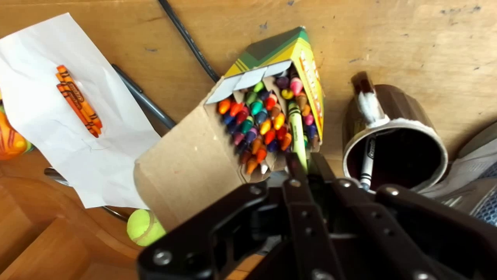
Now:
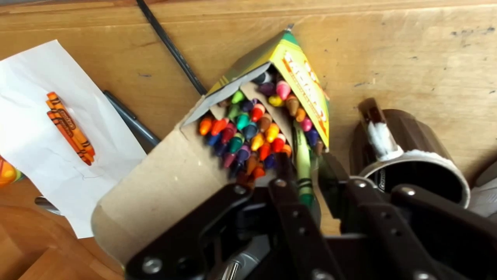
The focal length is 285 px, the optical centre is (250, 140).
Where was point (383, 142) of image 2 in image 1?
[371, 110]
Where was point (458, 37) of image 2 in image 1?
[446, 15]
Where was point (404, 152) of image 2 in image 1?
[390, 120]
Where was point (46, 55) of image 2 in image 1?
[57, 29]
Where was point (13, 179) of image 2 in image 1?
[24, 150]
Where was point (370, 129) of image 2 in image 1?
[360, 98]
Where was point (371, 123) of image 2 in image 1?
[361, 92]
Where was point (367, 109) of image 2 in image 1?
[358, 81]
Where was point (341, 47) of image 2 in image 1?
[338, 24]
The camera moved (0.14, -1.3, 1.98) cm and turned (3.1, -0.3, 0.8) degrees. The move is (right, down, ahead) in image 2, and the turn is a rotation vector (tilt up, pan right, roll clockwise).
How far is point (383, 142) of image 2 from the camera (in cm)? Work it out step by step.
Same point in image 1: (371, 110)
Lens distortion: small
Without the rotation = (371, 110) rotated by (-3.1, 0.3, -0.8) degrees = (372, 124)
Parallax in y = 124 - 142 = -18 px
Pixels from centre = 124 - 140 = -16 px
Depth = (focal length × move down - pixels from centre × move ahead) / parallax = (285 × (-1.3) - (-16) × 1.98) / (-18) = (-370.5 - (-31.68)) / (-18) = -338.82 / (-18) = 18.8 cm
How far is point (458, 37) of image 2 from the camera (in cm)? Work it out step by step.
Same point in image 1: (446, 15)
Lens distortion: small
Without the rotation = (446, 15) rotated by (-3.1, 0.3, -0.8) degrees = (442, 30)
Parallax in x = 442 - 458 = -16 px
Pixels from centre = 442 - 250 = 192 px
Depth = (focal length × move right - pixels from centre × move ahead) / parallax = (285 × 0.14 - 192 × 1.98) / (-16) = (39.9 - 380.16) / (-16) = -340.26 / (-16) = 21.3 cm
